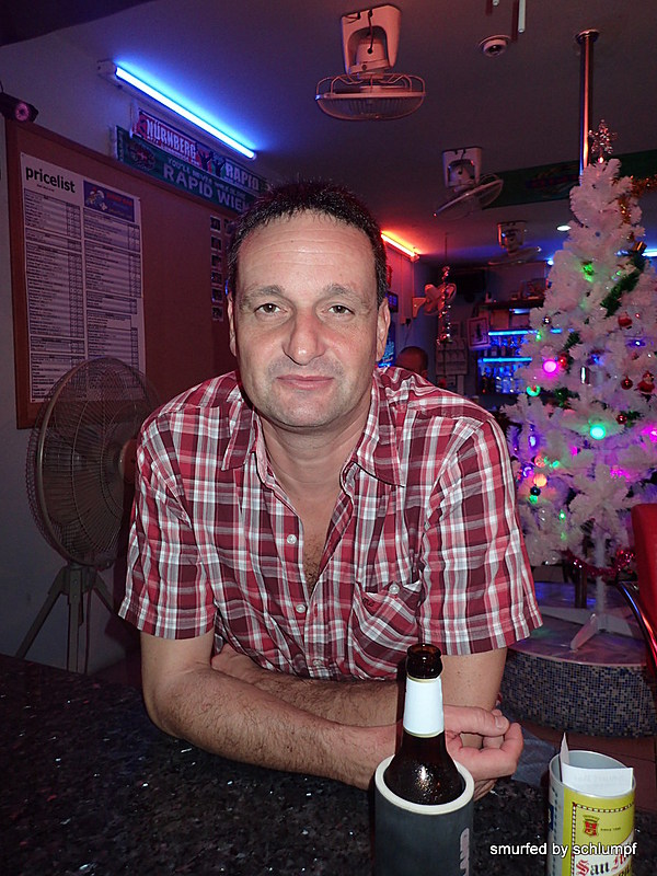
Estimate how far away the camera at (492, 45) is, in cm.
267.2
